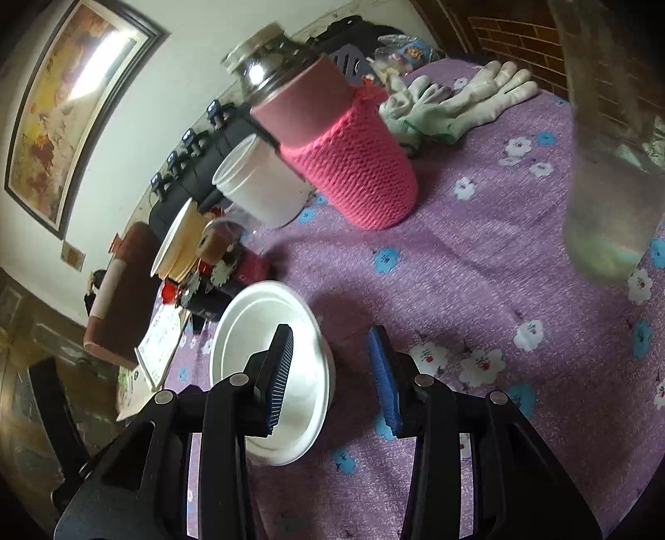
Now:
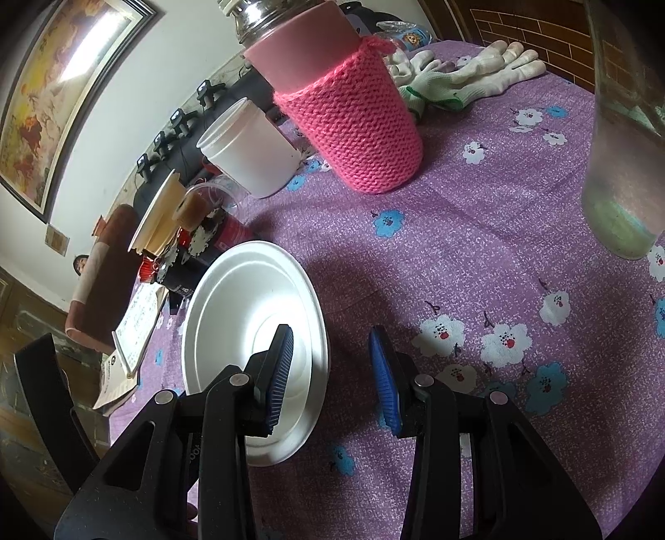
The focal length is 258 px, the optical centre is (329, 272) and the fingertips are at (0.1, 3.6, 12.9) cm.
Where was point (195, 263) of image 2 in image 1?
[217, 292]
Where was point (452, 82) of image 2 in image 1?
[447, 112]
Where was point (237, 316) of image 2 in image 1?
[257, 342]
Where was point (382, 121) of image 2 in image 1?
[378, 169]
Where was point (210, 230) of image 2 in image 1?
[231, 264]
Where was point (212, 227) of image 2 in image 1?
[232, 261]
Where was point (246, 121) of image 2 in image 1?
[257, 161]
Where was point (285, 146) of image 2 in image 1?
[294, 181]
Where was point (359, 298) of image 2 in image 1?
[360, 326]
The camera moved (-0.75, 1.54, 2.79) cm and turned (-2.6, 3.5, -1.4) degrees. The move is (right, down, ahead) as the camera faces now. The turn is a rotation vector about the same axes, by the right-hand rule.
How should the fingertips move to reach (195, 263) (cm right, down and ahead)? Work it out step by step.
Match in image 1: (217, 292)
Lens distortion: too large to triangulate
Depth ≈ 26.4 cm
Right of the camera ≈ -15.2 cm
Down from the camera ≈ -1.0 cm
Offset = (right, down, depth) − fingertips = (-15.2, -1.0, 26.4) − (0.1, 3.6, 12.9) = (-15.3, -4.6, 13.5) cm
If I closed now, would that point be between the fingertips? no
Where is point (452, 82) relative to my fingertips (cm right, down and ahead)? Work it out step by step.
Match in image 1: (447, 112)
Lens distortion: too large to triangulate
Depth ≈ 17.4 cm
Right of the camera ≈ 11.8 cm
Down from the camera ≈ -18.2 cm
Offset = (right, down, depth) − fingertips = (11.8, -18.2, 17.4) − (0.1, 3.6, 12.9) = (11.7, -21.8, 4.5) cm
If I closed now, would that point be between the fingertips? no
